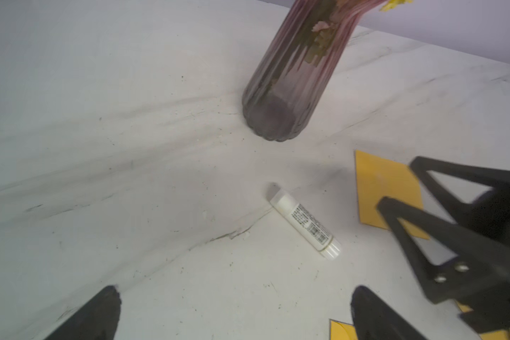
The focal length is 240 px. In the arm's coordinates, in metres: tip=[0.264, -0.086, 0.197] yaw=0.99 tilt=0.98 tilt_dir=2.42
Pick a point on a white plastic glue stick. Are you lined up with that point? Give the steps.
White plastic glue stick: at (283, 201)
Spot straight below the gripper: (204, 302)
Offset right in the image ≈ 0.088 m
Offset up in the image ≈ 0.101 m
Image right, in the arm's axes = (cos(yaw), sin(yaw)) = (cos(0.99), sin(0.99)) = (0.549, 0.836)
Image up, in the arm's axes = (-sin(yaw), cos(yaw)) = (-0.836, 0.549)
Move = offset right × image right + offset up × image up = 0.088 × (0.549, 0.836) + 0.101 × (-0.836, 0.549) = (-0.036, 0.129) m
New position = tip + move = (0.264, -0.086) + (-0.036, 0.129) = (0.228, 0.043) m
Distance to move = √((-0.036)² + 0.129²) = 0.134 m
Lined up (within 0.02 m)? 0.134 ≥ 0.02, so no
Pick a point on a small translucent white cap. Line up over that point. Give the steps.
Small translucent white cap: at (330, 252)
Spot straight below the gripper: (204, 302)
Offset right in the image ≈ 0.151 m
Offset up in the image ≈ 0.050 m
Image right, in the arm's axes = (cos(yaw), sin(yaw)) = (cos(0.99), sin(0.99)) = (0.549, 0.836)
Image up, in the arm's axes = (-sin(yaw), cos(yaw)) = (-0.836, 0.549)
Move = offset right × image right + offset up × image up = 0.151 × (0.549, 0.836) + 0.050 × (-0.836, 0.549) = (0.041, 0.154) m
New position = tip + move = (0.264, -0.086) + (0.041, 0.154) = (0.305, 0.068) m
Distance to move = √(0.041² + 0.154²) = 0.159 m
Lined up before the move (within 0.02 m)? 0.159 ≥ 0.02, so no
